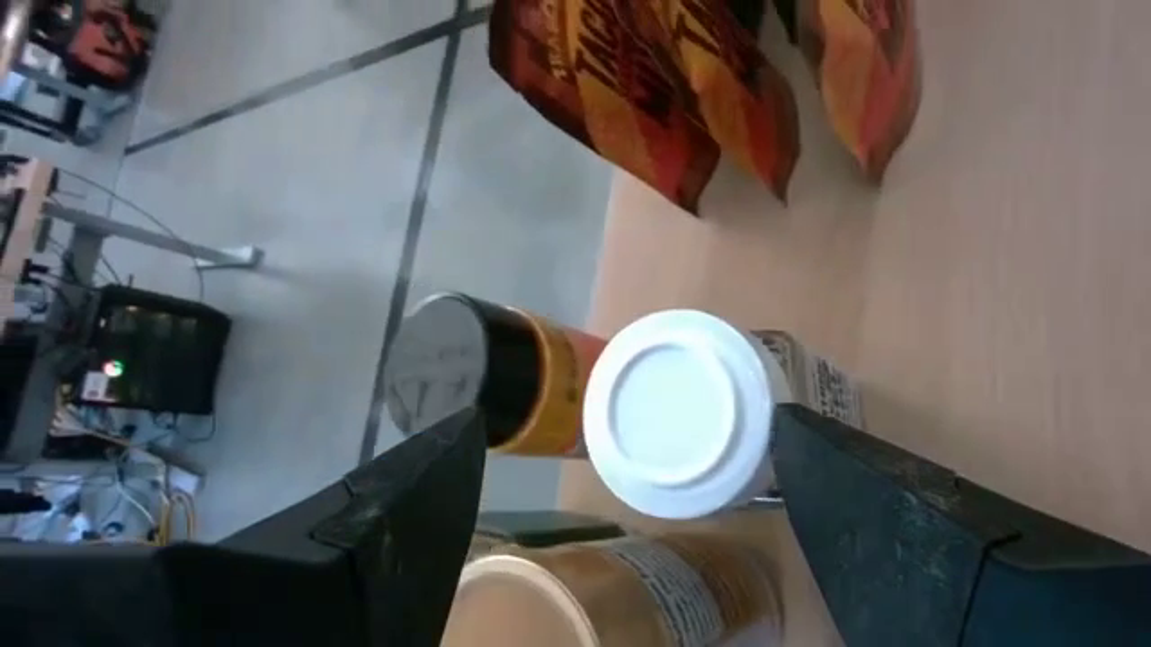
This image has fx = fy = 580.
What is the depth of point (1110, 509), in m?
0.155
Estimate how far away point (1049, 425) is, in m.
0.167
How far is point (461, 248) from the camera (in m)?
1.793
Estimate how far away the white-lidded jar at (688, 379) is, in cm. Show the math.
True size ~ 4.4 cm
Opposite edges: (643, 318), (770, 490)
Apparent size = sqrt((770 - 643)**2 + (490 - 318)**2) = 214 px
Depth = focal length * true size / apparent size = 580 * 4.4 / 214 = 11.9 cm
